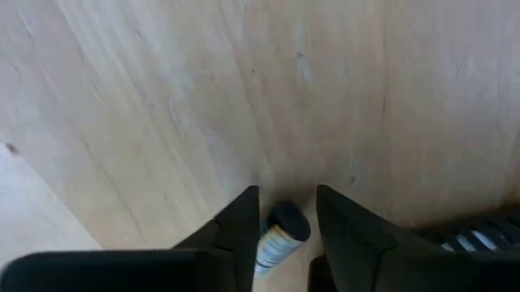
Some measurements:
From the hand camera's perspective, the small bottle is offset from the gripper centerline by 0.004 meters down.
